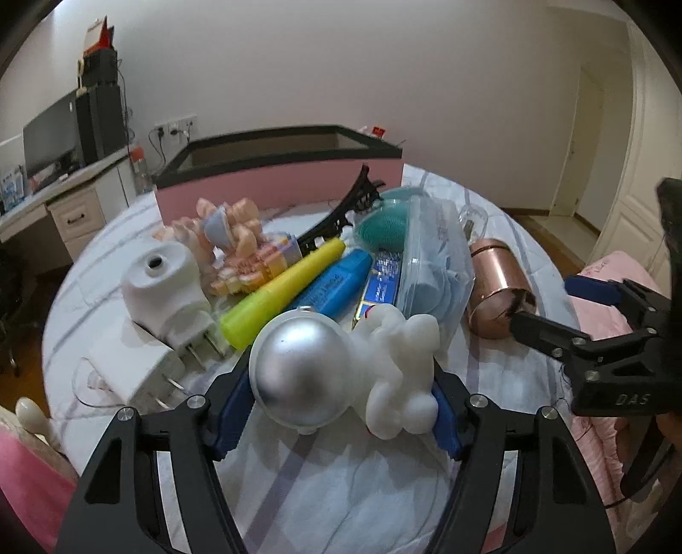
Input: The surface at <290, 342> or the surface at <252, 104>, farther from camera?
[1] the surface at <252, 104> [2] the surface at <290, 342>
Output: 1
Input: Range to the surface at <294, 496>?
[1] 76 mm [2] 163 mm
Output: 1
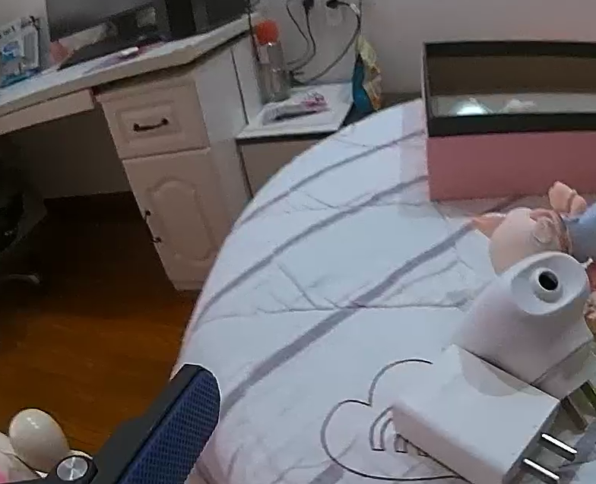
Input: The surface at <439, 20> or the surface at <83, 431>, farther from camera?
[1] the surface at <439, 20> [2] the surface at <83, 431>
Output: 1
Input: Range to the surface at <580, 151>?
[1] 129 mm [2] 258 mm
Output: 2
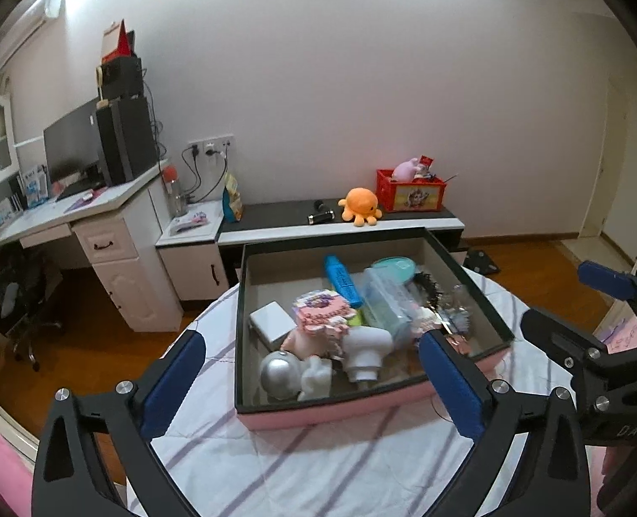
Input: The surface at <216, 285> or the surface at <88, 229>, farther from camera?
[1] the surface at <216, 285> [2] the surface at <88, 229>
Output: 1
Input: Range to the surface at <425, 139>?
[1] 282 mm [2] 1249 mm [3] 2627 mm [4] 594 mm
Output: 2
